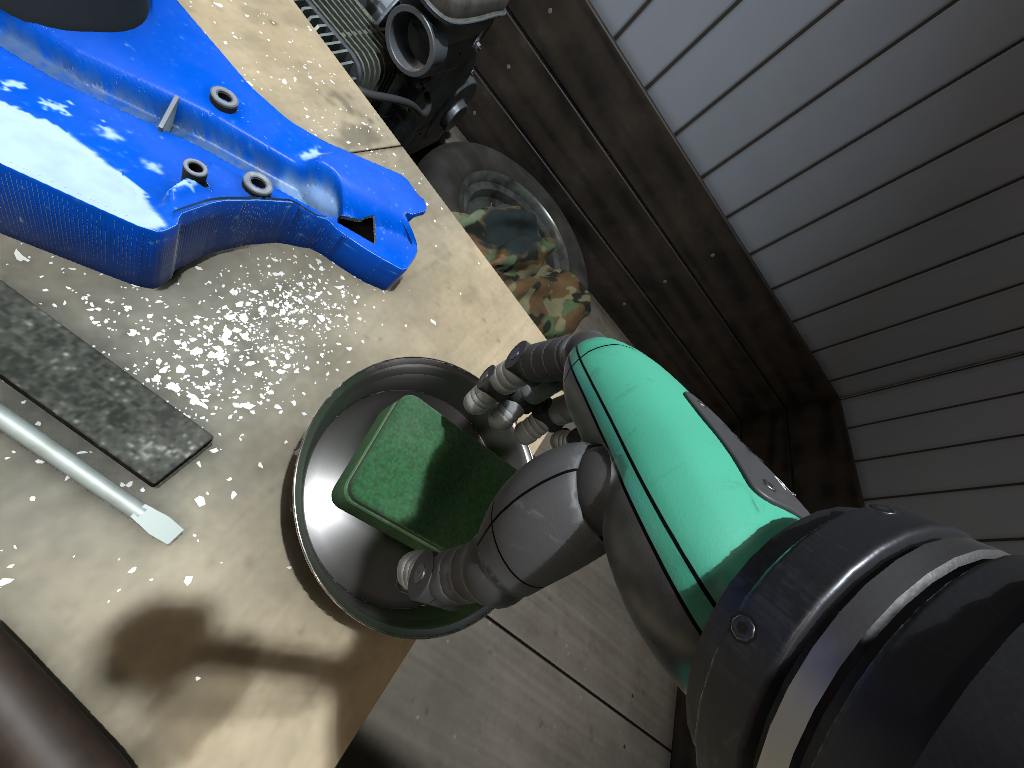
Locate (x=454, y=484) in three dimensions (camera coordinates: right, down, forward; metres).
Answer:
(-0.032, 0.056, 0.228)

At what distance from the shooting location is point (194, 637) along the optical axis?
0.17m

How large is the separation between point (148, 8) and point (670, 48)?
2.536 ft

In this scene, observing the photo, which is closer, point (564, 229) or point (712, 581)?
point (712, 581)

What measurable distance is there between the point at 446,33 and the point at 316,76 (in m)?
0.21

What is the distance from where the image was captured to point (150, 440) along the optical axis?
0.18 metres

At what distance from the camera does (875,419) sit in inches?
35.67

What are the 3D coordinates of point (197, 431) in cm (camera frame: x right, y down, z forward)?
(-14.6, 2.2, 18.9)

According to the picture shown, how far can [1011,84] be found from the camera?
59.0 cm

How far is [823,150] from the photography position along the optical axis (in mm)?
714

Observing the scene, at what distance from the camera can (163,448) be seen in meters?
0.18

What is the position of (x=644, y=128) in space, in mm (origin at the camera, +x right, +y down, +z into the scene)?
(252, -486, 777)

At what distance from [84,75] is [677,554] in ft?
1.05

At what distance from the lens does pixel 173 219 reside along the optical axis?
179 millimetres

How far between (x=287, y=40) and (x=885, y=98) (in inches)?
33.57

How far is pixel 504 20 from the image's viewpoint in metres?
0.75

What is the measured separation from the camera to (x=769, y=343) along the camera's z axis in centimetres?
96.1

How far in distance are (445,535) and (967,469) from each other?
99.1cm

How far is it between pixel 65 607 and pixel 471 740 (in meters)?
0.51

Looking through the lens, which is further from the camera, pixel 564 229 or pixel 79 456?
pixel 564 229

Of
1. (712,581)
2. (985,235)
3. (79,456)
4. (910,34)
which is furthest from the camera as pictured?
(985,235)

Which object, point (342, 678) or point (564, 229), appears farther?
point (564, 229)

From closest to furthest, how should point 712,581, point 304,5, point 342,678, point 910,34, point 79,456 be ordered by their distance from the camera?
point 712,581
point 79,456
point 342,678
point 304,5
point 910,34
